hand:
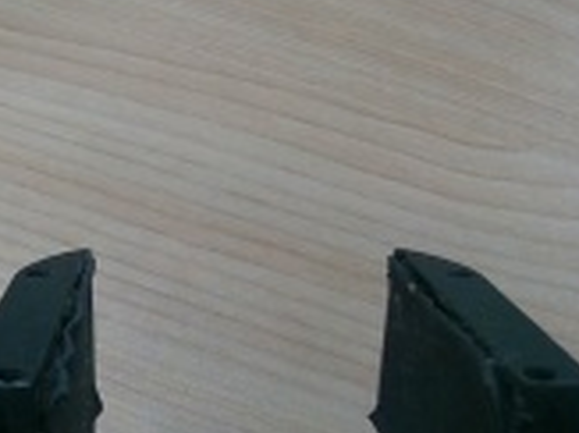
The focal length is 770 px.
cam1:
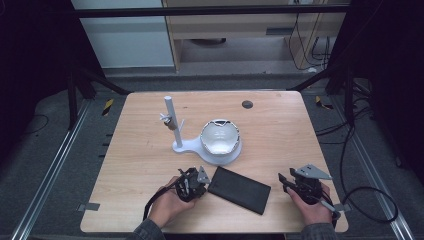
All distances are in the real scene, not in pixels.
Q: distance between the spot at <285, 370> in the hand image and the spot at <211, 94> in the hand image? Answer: roughly 7.9 centimetres
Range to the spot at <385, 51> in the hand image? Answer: roughly 21.4 centimetres
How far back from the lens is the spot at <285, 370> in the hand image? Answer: roughly 14.8 centimetres
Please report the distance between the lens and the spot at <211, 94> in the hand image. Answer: roughly 19.5 centimetres
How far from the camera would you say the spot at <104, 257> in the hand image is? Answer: roughly 15.9 centimetres
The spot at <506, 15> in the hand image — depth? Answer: roughly 22.9 centimetres
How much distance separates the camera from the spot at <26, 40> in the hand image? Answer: roughly 19.9 centimetres
